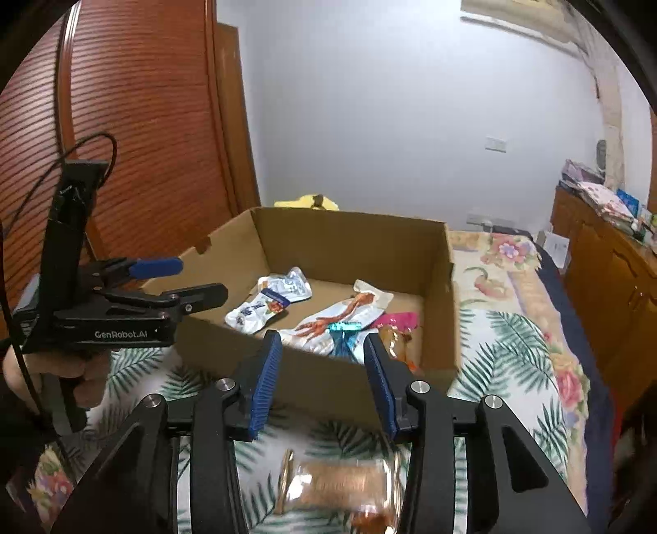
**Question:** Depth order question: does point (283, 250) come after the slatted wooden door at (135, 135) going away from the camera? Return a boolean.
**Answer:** false

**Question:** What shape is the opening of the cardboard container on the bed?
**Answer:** Rectangular

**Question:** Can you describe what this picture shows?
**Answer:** A gripper camera view of a bedroom shows an open cardboard box holding several snack packets on a leaf-print bed, with another wrapped item in front of the box and a hand holding a second gripper at the left.

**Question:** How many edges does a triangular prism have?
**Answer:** Nine

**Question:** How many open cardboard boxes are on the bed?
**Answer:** One

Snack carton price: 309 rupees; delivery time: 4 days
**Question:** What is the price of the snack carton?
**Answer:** 309 rupees

